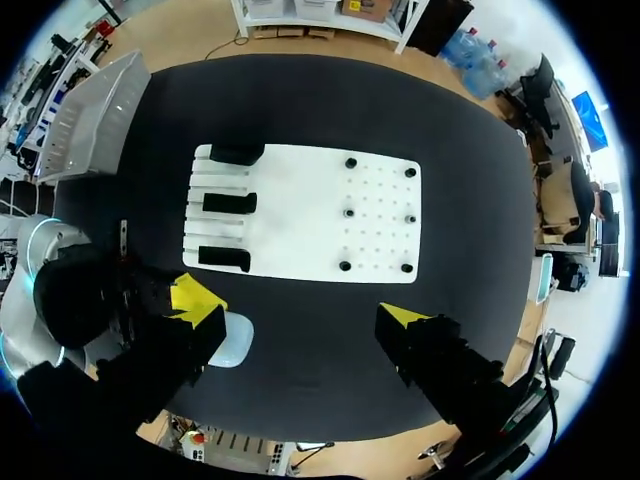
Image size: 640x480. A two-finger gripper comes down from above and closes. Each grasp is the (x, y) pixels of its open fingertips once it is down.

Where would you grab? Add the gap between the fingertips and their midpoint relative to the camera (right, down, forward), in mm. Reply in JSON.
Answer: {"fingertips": [[241, 203], [271, 208]], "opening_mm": 35, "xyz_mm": [-57, -30, 228]}

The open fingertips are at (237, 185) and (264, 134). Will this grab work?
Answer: Yes

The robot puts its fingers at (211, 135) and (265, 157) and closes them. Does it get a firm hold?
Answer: No

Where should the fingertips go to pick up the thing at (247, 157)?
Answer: [[235, 175], [244, 140]]

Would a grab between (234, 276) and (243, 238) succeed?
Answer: Yes

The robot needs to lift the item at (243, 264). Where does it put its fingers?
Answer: [[228, 273], [231, 237]]

